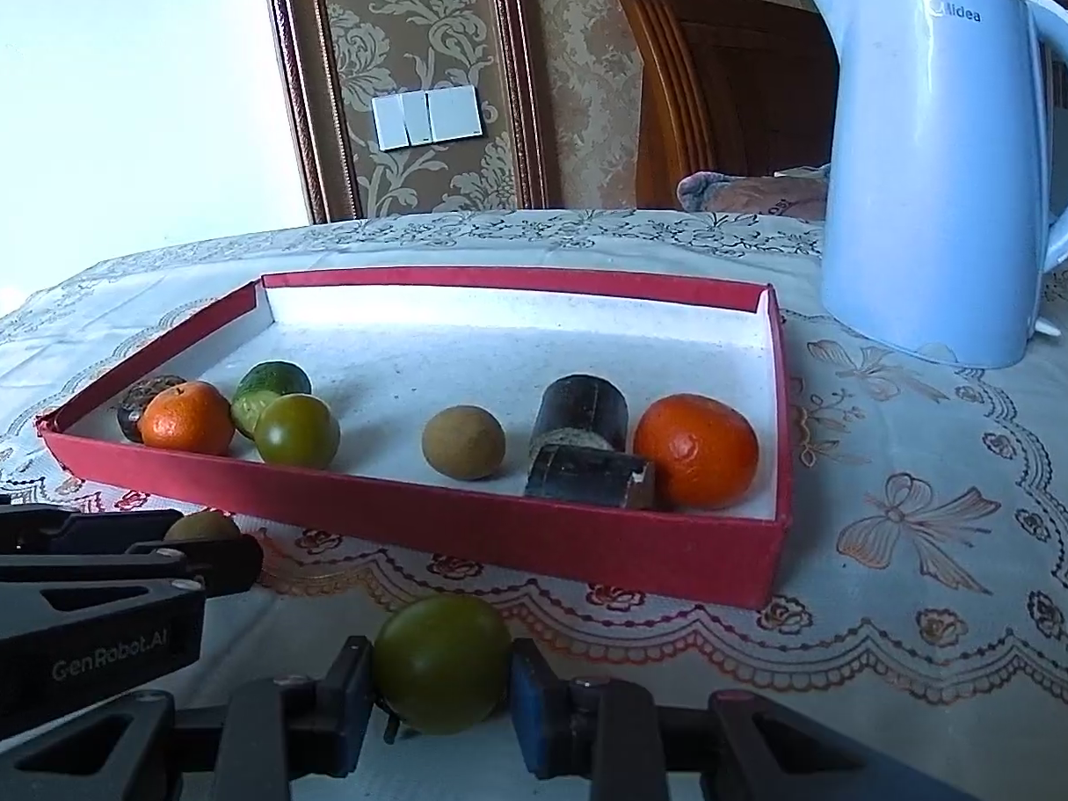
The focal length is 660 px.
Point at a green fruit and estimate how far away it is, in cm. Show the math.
Position in the image: (441, 655)
Edges: (442, 594), (442, 733)
Size in the image = 733 - 594 = 139 px
Actual size ~ 2.9 cm
Distance = focal length * actual size / size in the image = 660 * 2.9 / 139 = 13.8 cm
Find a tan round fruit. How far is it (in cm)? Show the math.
Position in the image: (466, 445)
Edges: (422, 443), (504, 443)
Size in the image = 504 - 422 = 82 px
Actual size ~ 3.0 cm
Distance = focal length * actual size / size in the image = 660 * 3.0 / 82 = 24.1 cm
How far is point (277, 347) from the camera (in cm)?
38.8
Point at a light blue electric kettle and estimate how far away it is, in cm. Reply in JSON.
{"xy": [940, 234], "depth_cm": 25.2}
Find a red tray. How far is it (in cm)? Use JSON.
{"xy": [393, 345], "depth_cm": 35.8}
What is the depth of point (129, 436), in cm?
30.6
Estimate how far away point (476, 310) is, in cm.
35.9
